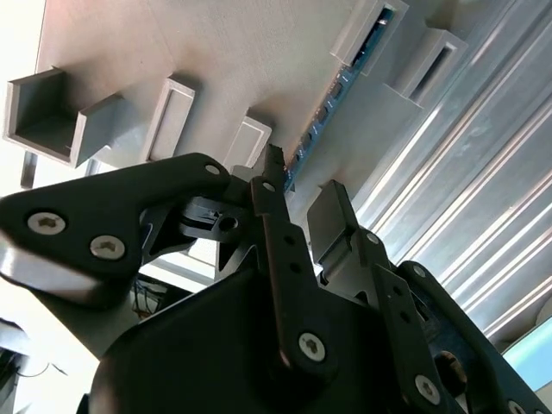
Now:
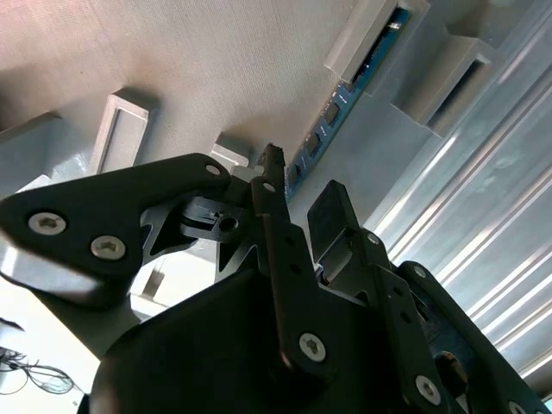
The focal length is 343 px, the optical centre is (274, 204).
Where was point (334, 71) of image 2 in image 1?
[338, 57]
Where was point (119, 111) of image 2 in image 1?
[172, 91]
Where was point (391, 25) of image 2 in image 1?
[380, 21]
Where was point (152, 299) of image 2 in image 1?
[187, 254]
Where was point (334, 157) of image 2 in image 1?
[338, 127]
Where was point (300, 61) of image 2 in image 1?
[311, 50]
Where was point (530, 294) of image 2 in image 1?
[506, 247]
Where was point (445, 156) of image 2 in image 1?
[429, 126]
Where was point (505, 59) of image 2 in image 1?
[474, 46]
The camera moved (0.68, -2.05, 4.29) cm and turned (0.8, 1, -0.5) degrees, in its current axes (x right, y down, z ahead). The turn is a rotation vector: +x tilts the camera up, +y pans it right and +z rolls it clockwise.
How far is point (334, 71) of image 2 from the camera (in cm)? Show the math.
Match in image 1: (338, 57)
Lens distortion: small
Corrected for the turn = (338, 57) rotated by (-0.8, -1, 0.5) degrees = (333, 64)
Parallax in y = 64 - 71 = -7 px, too small to triangulate
Depth by eye ≈ 14.4 cm
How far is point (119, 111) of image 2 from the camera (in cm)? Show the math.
Match in image 1: (172, 91)
Lens distortion: small
Corrected for the turn = (172, 91) rotated by (-0.8, -1, 0.5) degrees = (167, 95)
Parallax in x = 167 - 119 = 48 px
Pixels from centre = 167 - 274 = -107 px
Depth = (focal length × move right - pixels from centre × move ahead) / parallax = (343 × 0.68 - (-107) × 4.29) / 48 = (233.24 - (-459.03)) / 48 = 692.27 / 48 = 14.4 cm
